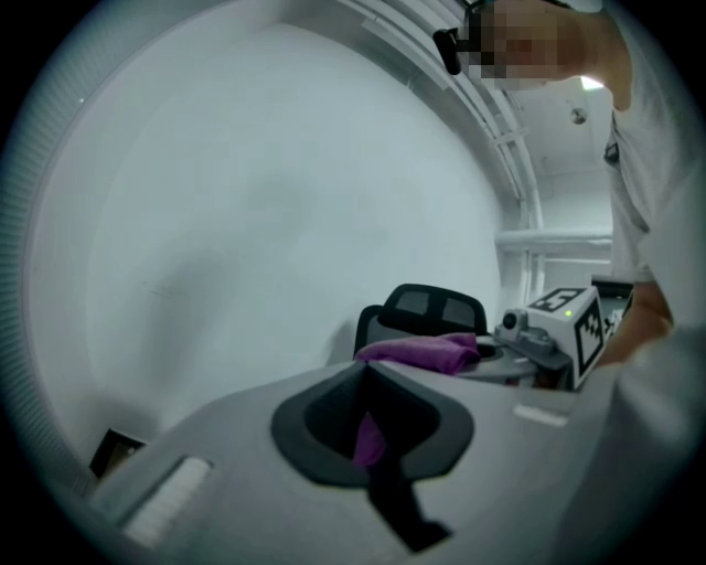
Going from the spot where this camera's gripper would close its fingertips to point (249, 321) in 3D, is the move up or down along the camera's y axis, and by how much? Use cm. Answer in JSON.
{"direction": "down", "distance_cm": 10.2}

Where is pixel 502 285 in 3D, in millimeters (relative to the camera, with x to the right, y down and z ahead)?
(2351, 29, 2164)

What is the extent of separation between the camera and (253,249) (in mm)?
597

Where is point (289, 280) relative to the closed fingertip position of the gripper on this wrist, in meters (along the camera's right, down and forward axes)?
(-0.296, -0.065, 0.575)

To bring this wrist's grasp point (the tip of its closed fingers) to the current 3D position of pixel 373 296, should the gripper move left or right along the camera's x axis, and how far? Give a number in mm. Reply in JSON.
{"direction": "right", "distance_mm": 86}

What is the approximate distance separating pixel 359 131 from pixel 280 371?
137.0cm

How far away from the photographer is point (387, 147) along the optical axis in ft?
2.984

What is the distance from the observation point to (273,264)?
644 millimetres

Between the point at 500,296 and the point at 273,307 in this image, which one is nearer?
the point at 273,307

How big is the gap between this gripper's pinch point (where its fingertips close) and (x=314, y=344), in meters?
0.711

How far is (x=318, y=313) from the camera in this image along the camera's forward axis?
754mm

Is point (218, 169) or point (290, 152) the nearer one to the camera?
point (218, 169)

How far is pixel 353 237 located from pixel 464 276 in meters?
1.267

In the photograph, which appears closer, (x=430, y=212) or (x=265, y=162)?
(x=265, y=162)

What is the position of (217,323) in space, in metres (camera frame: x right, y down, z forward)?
(-0.543, 0.159, 0.530)

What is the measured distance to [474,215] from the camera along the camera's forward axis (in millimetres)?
1554

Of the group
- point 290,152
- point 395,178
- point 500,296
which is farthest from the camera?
point 500,296

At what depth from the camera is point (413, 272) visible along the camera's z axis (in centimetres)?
107.5

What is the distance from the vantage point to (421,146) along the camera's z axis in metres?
1.075

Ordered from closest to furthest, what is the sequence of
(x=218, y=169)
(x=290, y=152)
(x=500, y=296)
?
1. (x=218, y=169)
2. (x=290, y=152)
3. (x=500, y=296)

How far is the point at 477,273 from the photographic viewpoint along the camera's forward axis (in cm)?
162.6

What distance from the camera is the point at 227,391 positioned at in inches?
21.08

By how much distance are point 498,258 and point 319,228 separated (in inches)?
101.55

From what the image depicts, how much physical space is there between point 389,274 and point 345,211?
44.0 centimetres

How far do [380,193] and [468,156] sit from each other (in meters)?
1.697

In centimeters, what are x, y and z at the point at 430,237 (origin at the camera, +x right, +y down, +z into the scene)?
(55.3, -34.1, 115.1)

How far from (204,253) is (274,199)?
1.170 ft
